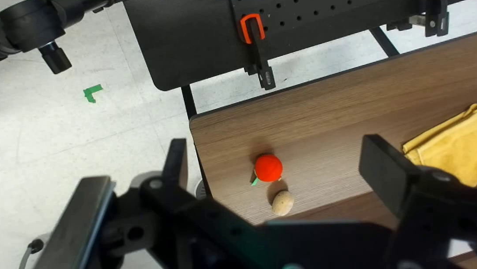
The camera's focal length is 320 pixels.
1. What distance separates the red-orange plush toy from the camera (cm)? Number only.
62.6
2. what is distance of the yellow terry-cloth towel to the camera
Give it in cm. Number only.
73.1
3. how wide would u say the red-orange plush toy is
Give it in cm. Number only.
5.5
